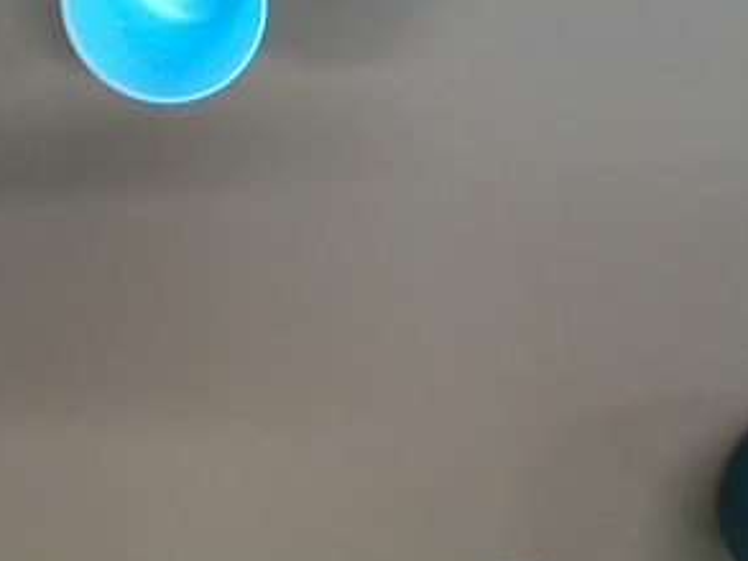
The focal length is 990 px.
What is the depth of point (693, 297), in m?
0.510
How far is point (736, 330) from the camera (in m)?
0.517
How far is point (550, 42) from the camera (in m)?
0.457
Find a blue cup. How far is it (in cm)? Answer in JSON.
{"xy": [167, 1], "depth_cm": 45.1}
